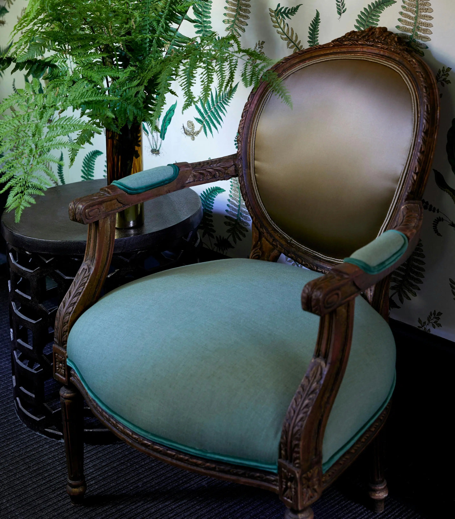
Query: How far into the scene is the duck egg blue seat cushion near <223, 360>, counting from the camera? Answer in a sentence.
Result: The camera's distance to the duck egg blue seat cushion near <223, 360> comes out to 1.39 meters.
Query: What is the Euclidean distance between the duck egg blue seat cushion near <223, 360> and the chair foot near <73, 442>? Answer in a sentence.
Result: The segment joining the duck egg blue seat cushion near <223, 360> and the chair foot near <73, 442> has a length of 0.48 meters.
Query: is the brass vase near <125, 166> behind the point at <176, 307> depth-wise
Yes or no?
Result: yes
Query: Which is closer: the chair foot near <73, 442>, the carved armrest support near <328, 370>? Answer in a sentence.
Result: Weighing the chair foot near <73, 442> against the carved armrest support near <328, 370> for camera distance, the nearer is the carved armrest support.
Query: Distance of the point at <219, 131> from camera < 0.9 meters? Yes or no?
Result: no
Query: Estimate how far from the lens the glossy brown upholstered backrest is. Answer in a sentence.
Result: The glossy brown upholstered backrest has a depth from the camera of 1.68 meters.
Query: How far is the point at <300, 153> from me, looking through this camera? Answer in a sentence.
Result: Relative to the camera, the point at <300, 153> sits at a depth of 1.73 meters.
